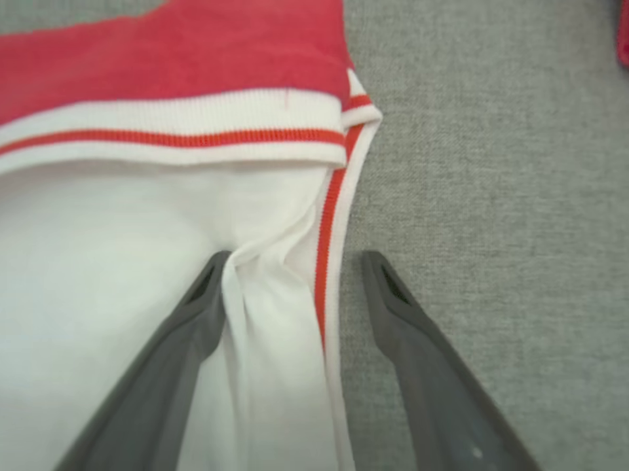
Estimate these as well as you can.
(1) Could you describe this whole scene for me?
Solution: A red and white piece of fabric with striped trim lies on a grey, textured surface, partly folded over. Two dark gripper fingers reach in from the bottom, one on each side of the fabric's edge. A bit of something red also shows in the top right corner.
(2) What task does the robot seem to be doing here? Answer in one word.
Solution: Folding
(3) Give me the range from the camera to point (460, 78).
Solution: 0.105 meters
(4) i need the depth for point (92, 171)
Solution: 0.085 meters
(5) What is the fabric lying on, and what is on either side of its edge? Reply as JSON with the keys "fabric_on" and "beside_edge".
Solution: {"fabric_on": "grey textured surface", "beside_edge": "dark gripper fingers"}
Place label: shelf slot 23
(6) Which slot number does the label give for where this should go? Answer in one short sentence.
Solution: It should go in shelf slot 23.
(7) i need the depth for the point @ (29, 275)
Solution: 0.085 meters
